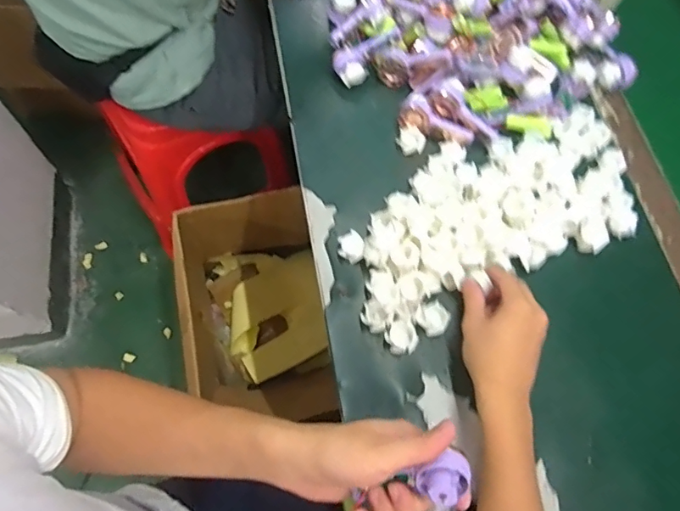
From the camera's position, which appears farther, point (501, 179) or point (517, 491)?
point (501, 179)

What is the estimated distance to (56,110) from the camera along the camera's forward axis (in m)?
1.375

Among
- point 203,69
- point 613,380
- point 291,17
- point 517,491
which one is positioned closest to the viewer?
point 517,491

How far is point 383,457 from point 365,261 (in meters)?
0.229

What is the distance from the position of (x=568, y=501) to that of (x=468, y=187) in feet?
1.095

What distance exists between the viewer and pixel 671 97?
0.992 meters

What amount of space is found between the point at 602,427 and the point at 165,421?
40.5cm

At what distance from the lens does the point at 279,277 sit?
3.851 feet

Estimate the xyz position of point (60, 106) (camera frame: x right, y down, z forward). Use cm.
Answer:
(-76.7, -40.9, 136.2)

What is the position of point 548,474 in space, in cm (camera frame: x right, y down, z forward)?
(20.0, 21.0, 47.6)

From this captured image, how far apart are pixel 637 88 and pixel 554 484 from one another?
885mm

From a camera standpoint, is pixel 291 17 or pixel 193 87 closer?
pixel 291 17

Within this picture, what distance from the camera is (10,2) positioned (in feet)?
3.880

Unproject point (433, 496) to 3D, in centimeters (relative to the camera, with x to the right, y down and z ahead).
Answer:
(6.6, 16.9, 34.9)

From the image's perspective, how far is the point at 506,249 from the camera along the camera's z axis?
0.521 metres

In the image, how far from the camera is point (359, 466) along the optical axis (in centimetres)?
34.9

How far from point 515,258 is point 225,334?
29.41 inches

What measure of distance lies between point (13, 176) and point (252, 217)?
571 millimetres

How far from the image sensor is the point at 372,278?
525mm

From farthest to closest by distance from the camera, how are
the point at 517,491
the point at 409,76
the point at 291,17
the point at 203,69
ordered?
the point at 203,69 → the point at 291,17 → the point at 409,76 → the point at 517,491

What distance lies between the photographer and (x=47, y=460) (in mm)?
325

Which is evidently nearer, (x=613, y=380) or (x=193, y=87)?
(x=613, y=380)

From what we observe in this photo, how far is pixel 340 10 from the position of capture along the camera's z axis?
67.8 centimetres
